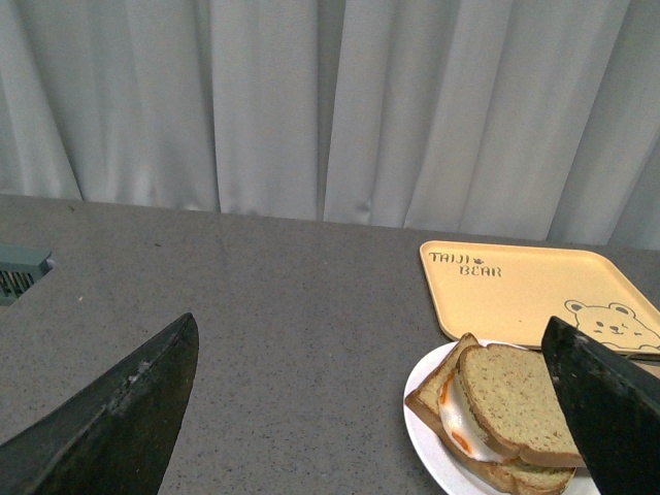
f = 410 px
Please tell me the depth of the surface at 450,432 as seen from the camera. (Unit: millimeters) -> Somewhere near 348 millimeters.
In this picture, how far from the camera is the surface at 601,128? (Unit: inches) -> Around 24.8 inches.
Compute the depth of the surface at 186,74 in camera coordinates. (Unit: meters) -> Close to 0.605 meters.
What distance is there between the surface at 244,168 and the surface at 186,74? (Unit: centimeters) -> They're about 16.4 centimeters apart.
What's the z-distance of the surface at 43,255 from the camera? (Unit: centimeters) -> I'd estimate 59.2 centimeters.
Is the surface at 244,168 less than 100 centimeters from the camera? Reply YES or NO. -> YES
